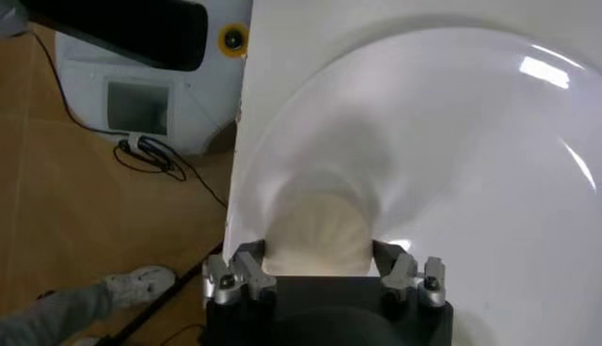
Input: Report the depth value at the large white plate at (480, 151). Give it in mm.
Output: ~233 mm
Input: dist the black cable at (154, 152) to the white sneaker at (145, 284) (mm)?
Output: ~460 mm
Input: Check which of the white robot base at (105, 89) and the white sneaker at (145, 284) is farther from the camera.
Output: the white sneaker
